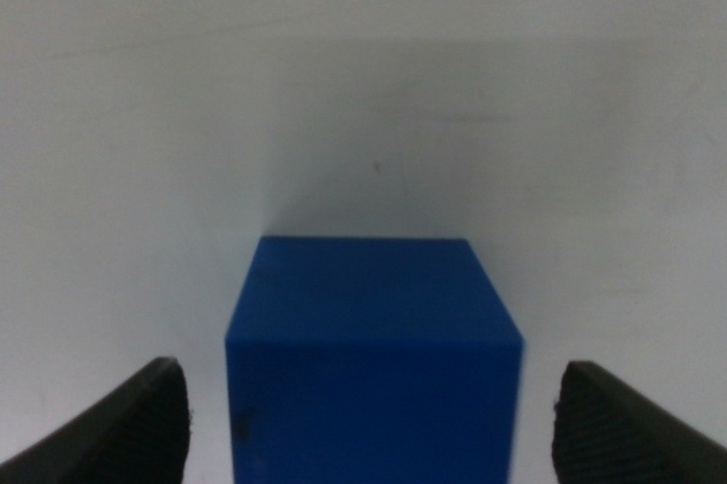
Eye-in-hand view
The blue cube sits 1.3 cm from the gripper's fingertips.
